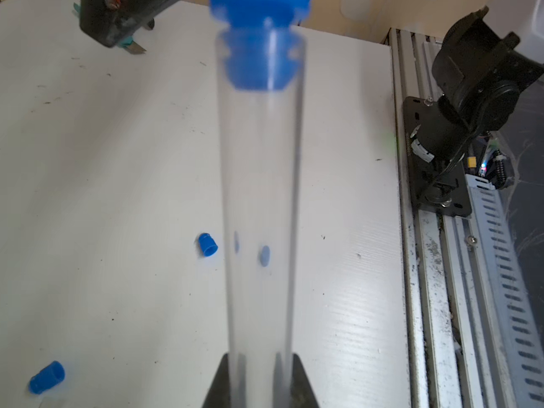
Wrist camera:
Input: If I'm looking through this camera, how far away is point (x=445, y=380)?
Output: 25.6cm
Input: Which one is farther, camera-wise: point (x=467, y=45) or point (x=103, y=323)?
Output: point (x=467, y=45)
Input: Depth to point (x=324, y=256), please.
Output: 30.6cm
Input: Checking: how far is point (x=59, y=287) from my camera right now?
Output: 25.5cm
